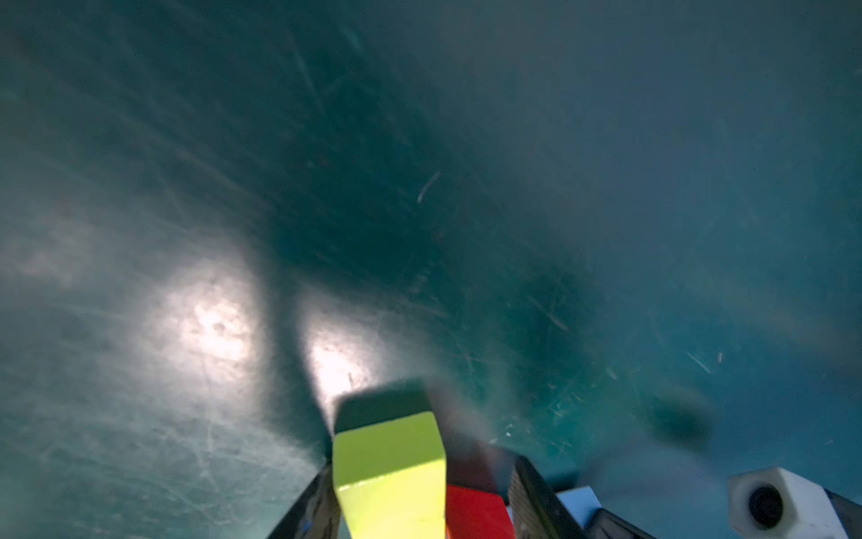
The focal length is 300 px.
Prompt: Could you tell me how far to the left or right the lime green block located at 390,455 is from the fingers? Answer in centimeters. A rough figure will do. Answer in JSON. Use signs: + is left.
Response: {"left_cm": 1}

